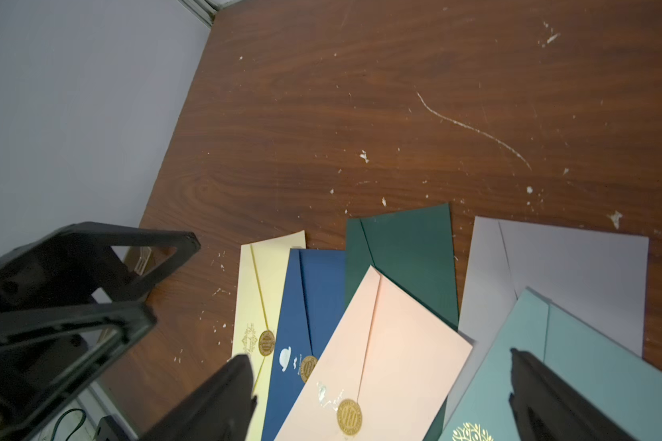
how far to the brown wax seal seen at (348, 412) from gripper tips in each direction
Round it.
The fingertips need to go 1 in left, 7 in down and 3 in forward.
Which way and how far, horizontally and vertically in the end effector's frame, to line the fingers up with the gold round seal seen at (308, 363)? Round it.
The in-plane displacement from the gripper axis to the gold round seal seen at (308, 363) amounts to 3 in left and 6 in down.
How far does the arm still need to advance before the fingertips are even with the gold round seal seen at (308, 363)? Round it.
The gold round seal seen at (308, 363) is 5 in ahead.
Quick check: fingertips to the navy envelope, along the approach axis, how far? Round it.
Something like 7 in.
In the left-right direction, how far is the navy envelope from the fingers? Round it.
About 3 in left.
